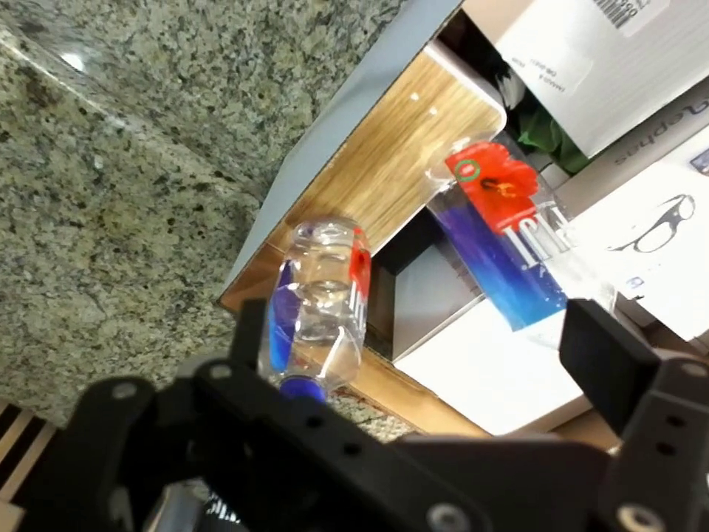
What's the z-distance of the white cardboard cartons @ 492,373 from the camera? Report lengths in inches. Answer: The white cardboard cartons @ 492,373 sits about 17.7 in away.
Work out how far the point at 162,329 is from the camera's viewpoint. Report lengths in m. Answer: It's roughly 0.594 m from the lens.
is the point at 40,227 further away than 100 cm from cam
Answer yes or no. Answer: no
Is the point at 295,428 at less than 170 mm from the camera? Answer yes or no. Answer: yes
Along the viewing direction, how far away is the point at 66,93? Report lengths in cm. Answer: It's roughly 45.9 cm from the lens.
